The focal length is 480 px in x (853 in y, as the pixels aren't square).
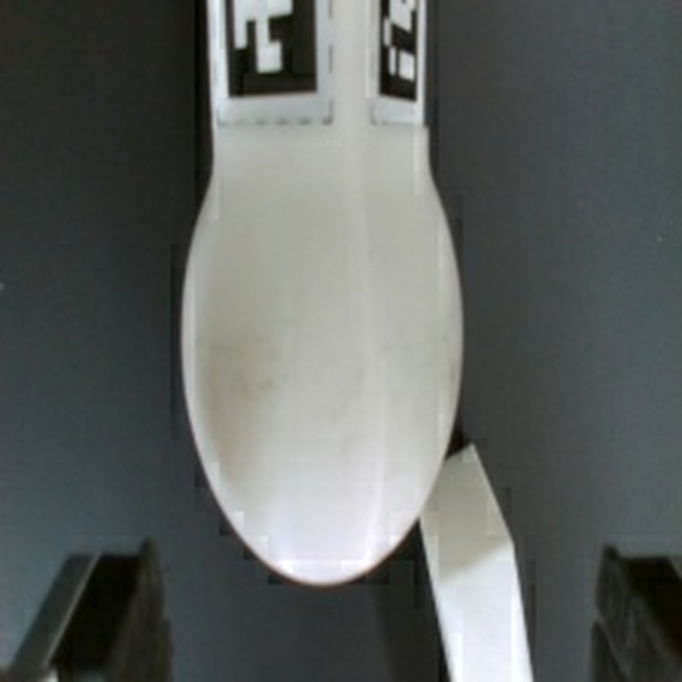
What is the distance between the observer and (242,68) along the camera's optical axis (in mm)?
88

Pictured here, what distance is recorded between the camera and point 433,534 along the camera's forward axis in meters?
0.136

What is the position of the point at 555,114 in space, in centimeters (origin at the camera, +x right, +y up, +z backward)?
(5.8, 3.4, -13.3)

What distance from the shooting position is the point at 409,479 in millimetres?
89

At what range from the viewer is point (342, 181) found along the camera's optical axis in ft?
0.267

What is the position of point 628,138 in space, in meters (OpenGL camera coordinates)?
(0.080, 0.031, -0.136)

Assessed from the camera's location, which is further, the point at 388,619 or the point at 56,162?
the point at 388,619

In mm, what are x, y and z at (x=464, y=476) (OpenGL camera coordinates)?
(36, -24, -144)

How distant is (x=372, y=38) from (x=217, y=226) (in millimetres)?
33

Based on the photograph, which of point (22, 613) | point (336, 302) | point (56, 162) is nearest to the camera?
point (336, 302)

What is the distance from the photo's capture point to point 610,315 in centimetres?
14.7

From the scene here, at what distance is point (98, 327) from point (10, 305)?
0.075ft

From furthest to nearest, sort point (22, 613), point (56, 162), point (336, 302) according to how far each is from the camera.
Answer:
point (22, 613) → point (56, 162) → point (336, 302)

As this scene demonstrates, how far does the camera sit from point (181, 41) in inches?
4.77

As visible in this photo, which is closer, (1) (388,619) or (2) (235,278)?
(2) (235,278)

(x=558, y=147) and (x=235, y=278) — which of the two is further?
(x=558, y=147)

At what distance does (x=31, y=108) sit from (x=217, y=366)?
76mm

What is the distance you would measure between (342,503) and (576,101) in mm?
96

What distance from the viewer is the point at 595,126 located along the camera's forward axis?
135 millimetres

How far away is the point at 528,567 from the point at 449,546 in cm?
4.7

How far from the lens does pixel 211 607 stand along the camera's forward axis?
0.508 ft

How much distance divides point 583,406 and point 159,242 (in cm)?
13.0

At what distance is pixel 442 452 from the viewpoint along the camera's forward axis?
0.321 feet
